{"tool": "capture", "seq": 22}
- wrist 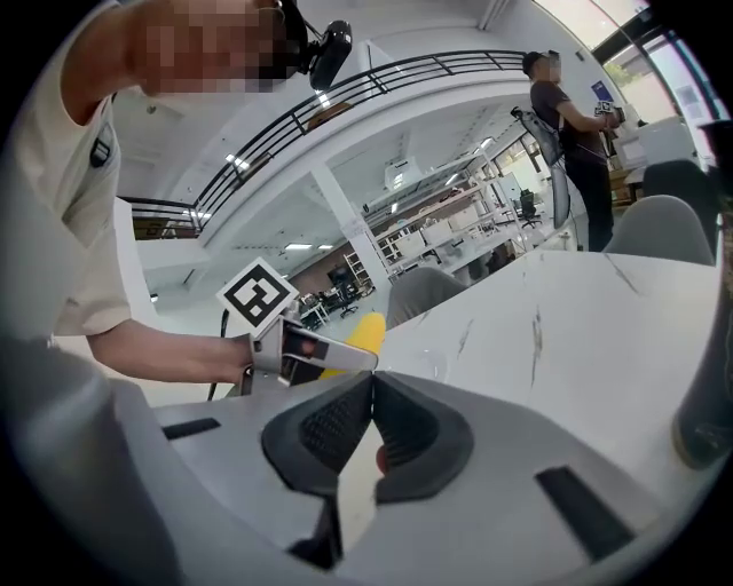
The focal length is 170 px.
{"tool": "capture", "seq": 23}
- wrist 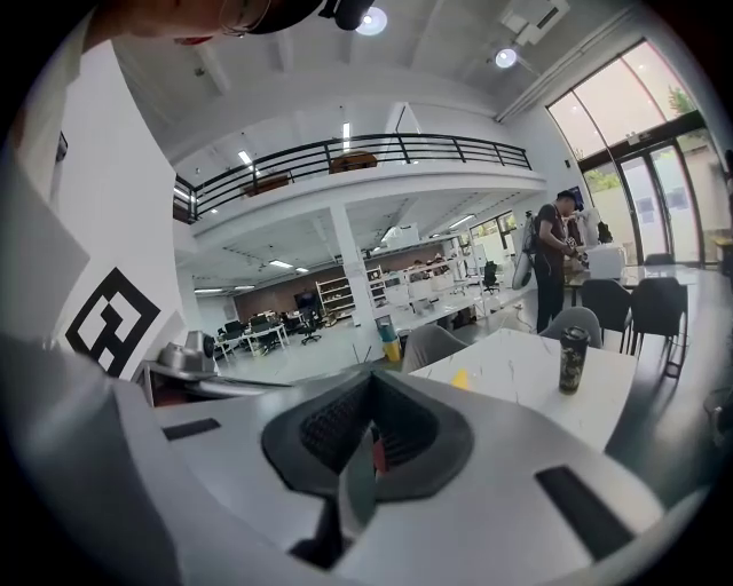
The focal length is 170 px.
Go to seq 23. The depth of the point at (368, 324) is 244.5 cm.
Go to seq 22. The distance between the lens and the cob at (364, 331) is 23.9 cm.
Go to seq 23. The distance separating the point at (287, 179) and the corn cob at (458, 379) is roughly 340.9 cm.
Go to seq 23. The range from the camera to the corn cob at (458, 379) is 55.9 cm.
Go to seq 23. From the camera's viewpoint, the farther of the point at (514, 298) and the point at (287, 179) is the point at (514, 298).
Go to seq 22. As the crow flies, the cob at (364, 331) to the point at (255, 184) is 280.8 cm.
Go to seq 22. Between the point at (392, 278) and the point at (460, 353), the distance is 183.4 cm.
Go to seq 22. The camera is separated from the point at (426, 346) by 33.0 cm.
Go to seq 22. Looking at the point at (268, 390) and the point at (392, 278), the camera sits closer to the point at (268, 390).
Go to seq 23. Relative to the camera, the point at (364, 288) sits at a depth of 244.2 cm.
